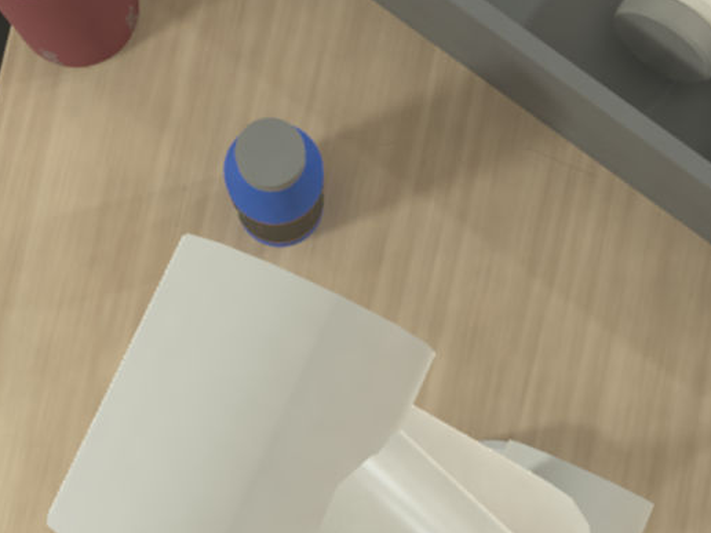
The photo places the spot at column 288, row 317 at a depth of 0.24 meters.
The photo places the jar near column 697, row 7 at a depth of 0.62 meters.
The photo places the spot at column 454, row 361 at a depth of 0.66 meters.
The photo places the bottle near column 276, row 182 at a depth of 0.54 meters.
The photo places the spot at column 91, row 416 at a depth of 0.65 meters.
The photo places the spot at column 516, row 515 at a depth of 0.37 meters.
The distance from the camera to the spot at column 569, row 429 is 0.66 meters.
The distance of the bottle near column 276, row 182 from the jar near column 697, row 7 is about 0.24 meters.
